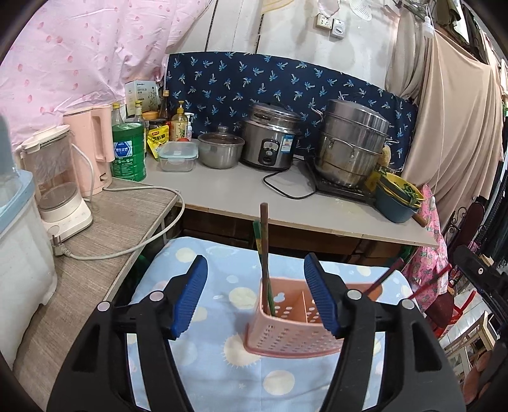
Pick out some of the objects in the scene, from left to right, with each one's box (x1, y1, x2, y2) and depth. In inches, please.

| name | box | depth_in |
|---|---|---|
| green plastic canister | [111, 122, 146, 182] | 19.6 |
| yellow seasoning packet | [147, 125, 169, 161] | 28.2 |
| clear food container | [157, 141, 198, 172] | 24.4 |
| stainless steel pot | [198, 126, 245, 169] | 27.4 |
| silver rice cooker | [241, 103, 300, 171] | 27.8 |
| pink plastic basket | [244, 277, 343, 358] | 7.5 |
| brown chopstick | [260, 203, 270, 315] | 7.9 |
| metal steamer pot | [312, 100, 389, 188] | 23.5 |
| stainless steel pot | [315, 132, 380, 188] | 26.0 |
| blue plastic bowl | [375, 185, 415, 223] | 24.4 |

